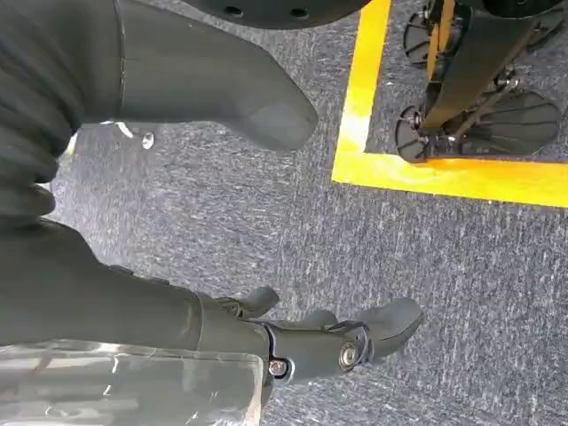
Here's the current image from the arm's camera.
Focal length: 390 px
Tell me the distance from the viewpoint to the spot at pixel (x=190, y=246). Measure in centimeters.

Close to 99.2 cm.

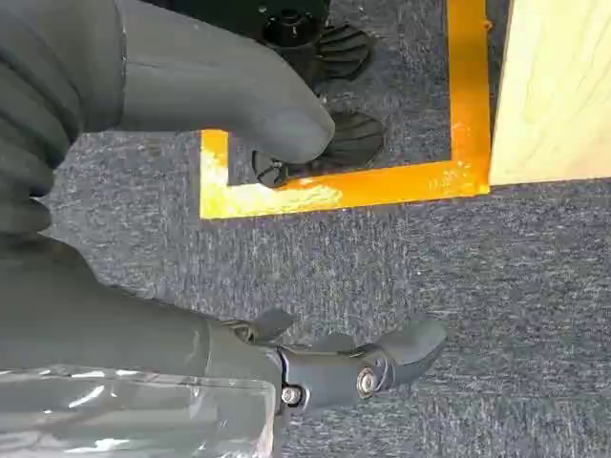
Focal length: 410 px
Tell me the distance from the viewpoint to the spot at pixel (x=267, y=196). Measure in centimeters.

Close to 78.2 cm.

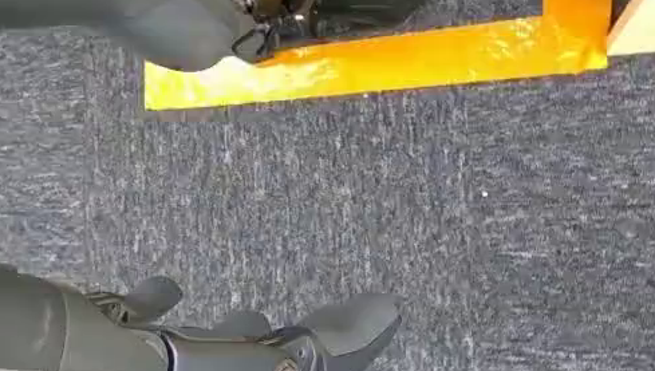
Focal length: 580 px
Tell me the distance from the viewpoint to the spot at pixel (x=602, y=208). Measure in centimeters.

Close to 61.1 cm.

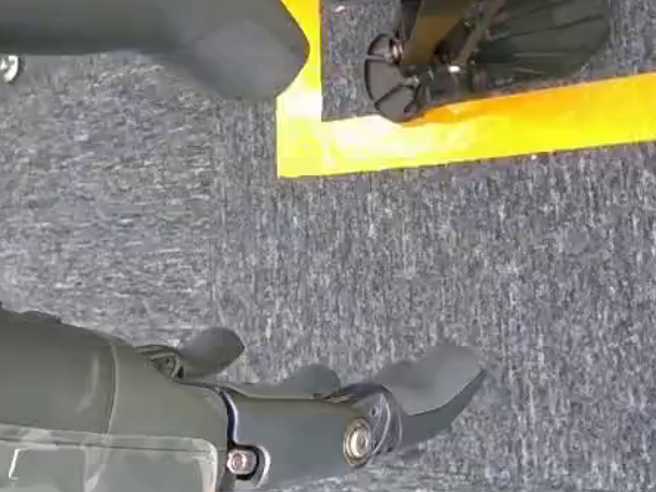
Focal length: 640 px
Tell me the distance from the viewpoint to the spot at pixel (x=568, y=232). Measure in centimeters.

Close to 60.8 cm.

